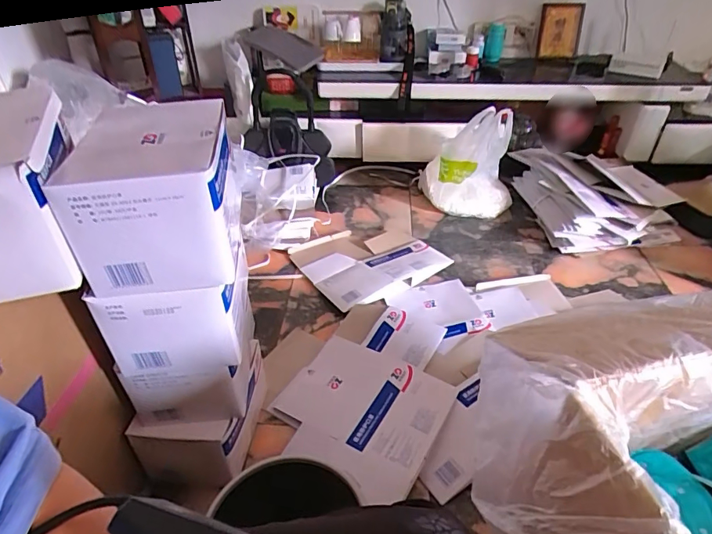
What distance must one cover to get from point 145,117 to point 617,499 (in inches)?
30.18

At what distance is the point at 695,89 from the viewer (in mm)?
1821

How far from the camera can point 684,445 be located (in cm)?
66.9

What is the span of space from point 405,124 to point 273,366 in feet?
3.42

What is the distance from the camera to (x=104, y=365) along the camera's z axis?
0.78m

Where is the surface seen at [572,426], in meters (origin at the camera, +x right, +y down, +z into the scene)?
(0.216, 0.159, 0.457)

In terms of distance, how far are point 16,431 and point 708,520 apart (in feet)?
2.43

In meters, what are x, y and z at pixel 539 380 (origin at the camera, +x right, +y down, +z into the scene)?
(0.208, 0.129, 0.519)

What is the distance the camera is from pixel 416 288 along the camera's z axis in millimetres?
1395

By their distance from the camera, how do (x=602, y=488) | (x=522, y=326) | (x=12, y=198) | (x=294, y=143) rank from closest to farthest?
(x=602, y=488) → (x=12, y=198) → (x=522, y=326) → (x=294, y=143)

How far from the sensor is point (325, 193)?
180.6 cm

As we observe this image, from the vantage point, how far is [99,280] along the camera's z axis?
61.3 cm

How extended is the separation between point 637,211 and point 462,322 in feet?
2.53

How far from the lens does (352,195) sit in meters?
1.81

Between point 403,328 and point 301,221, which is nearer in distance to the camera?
point 403,328

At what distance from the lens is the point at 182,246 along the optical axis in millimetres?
606

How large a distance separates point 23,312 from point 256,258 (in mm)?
858

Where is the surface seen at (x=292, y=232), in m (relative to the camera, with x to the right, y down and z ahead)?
(-0.212, -0.117, 1.529)

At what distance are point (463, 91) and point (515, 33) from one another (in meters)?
0.66

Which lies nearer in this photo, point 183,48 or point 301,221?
point 301,221

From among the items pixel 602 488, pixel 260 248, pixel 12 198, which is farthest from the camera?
pixel 260 248

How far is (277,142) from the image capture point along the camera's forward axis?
1673 millimetres

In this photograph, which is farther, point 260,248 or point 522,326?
point 260,248
